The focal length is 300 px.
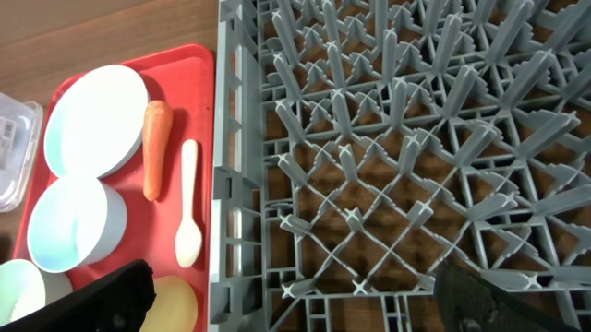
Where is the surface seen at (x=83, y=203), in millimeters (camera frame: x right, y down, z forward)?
(-275, 50, 391)

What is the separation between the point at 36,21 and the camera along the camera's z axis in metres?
0.588

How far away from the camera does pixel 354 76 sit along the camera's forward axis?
343mm

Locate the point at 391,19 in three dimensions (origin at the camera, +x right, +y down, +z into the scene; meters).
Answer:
(0.116, -0.172, 0.351)

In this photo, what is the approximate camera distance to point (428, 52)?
33.7 centimetres

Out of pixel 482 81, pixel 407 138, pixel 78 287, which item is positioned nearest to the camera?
pixel 407 138

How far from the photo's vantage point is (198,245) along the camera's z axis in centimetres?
33.8

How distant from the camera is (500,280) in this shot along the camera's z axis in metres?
0.221

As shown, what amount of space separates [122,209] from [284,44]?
0.936 feet

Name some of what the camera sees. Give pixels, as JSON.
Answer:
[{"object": "grey dishwasher rack", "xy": [397, 157]}]

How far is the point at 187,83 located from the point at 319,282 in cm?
32.2

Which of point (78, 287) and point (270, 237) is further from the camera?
point (78, 287)

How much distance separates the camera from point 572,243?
0.250m

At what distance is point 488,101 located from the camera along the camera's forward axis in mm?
299

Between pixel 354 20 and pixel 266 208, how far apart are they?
24.0 centimetres

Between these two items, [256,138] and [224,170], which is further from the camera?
[256,138]

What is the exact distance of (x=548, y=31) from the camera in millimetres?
310

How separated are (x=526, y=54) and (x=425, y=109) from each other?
0.109m
